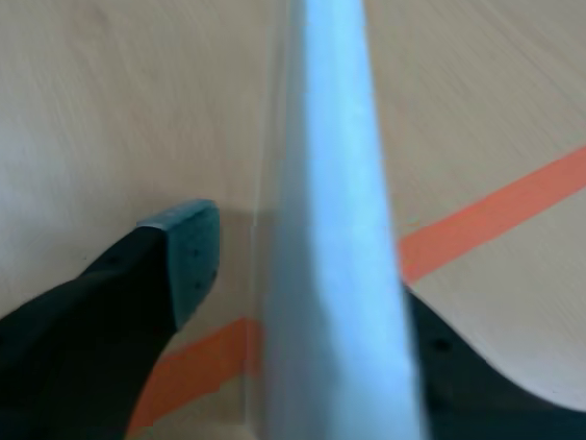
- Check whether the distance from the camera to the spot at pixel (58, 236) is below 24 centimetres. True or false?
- True
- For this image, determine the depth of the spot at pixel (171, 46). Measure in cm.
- About 25 centimetres.
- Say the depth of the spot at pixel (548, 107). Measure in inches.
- 10 inches.
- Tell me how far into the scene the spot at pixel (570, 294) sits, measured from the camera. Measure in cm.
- The depth is 20 centimetres.
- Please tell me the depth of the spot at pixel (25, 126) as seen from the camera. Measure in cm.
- About 22 centimetres from the camera.
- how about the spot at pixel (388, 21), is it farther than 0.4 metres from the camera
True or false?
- False
